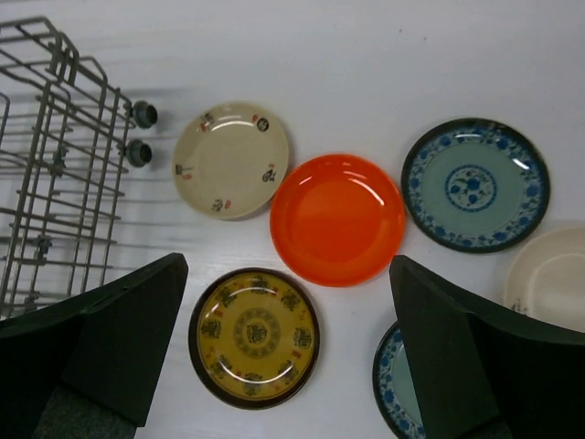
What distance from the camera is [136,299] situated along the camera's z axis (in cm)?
10.6

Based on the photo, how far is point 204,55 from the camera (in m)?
0.497

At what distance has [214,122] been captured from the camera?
1.538 ft

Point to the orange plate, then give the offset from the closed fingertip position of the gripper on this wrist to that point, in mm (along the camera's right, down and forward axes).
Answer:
(337, 218), offset (49, -18, 266)

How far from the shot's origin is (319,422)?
38.0 cm

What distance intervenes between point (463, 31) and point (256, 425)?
52.2 centimetres

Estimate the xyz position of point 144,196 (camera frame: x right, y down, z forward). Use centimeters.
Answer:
(-20.5, -2.8, 47.1)

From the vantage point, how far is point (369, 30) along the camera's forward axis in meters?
0.458

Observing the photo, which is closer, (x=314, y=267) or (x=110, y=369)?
(x=110, y=369)

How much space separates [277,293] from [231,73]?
0.975ft

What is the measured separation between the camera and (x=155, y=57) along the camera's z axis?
511 mm

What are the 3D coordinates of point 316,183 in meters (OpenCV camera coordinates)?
(0.019, -0.040, 0.423)

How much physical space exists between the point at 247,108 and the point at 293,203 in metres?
0.144

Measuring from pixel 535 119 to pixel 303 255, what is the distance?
30.4cm

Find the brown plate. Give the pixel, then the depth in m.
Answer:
(255, 335), 0.407 m

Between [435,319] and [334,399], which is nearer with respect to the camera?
[435,319]

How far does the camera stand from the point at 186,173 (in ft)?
1.515

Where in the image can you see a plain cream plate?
(548, 274)

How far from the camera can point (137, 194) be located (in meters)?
0.473

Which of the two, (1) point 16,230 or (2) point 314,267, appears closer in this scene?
(1) point 16,230
